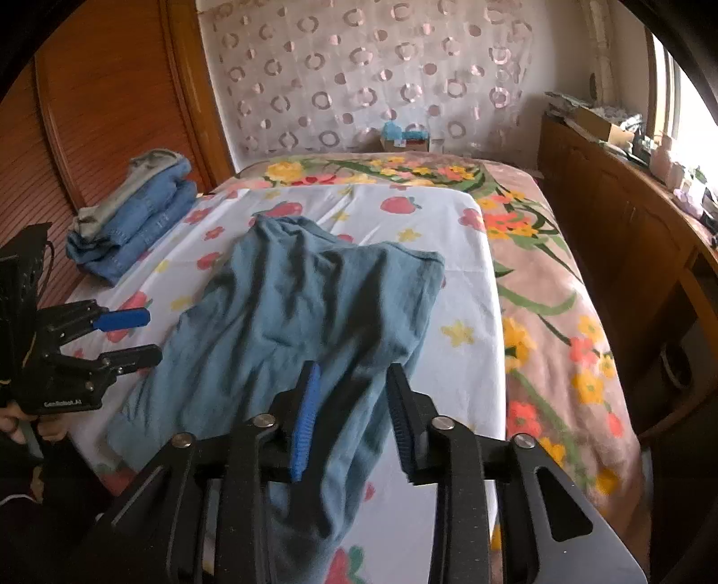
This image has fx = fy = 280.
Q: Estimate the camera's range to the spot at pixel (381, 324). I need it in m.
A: 0.186 meters
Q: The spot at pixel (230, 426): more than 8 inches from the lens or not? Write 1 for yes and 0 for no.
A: 0
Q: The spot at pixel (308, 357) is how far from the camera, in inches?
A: 7.6 inches
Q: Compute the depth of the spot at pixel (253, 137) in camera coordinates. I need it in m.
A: 1.880 meters
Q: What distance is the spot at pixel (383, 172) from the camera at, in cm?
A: 109.9 centimeters
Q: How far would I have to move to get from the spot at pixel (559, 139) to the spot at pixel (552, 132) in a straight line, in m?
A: 0.109 meters
